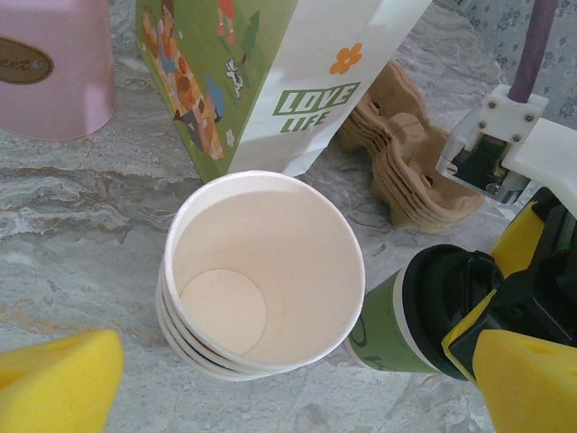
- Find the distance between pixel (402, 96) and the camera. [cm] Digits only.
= 41
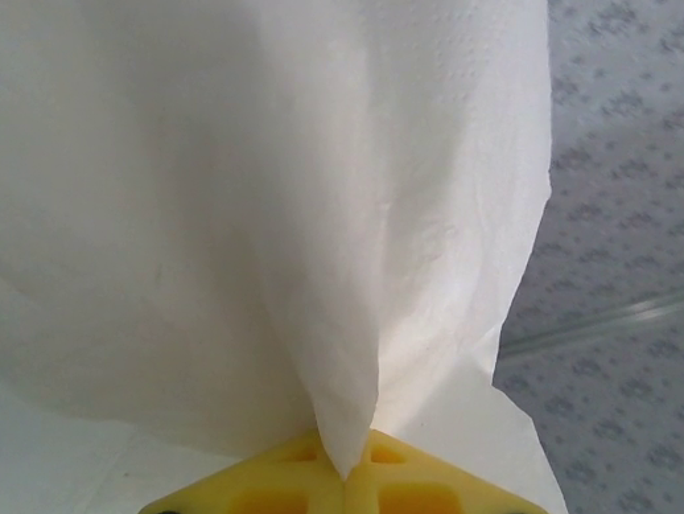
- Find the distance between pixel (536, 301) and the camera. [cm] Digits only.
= 93
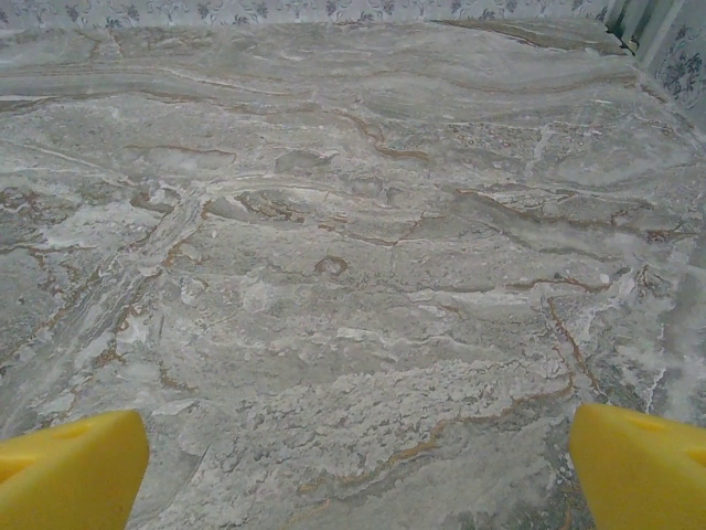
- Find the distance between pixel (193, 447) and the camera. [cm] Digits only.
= 15
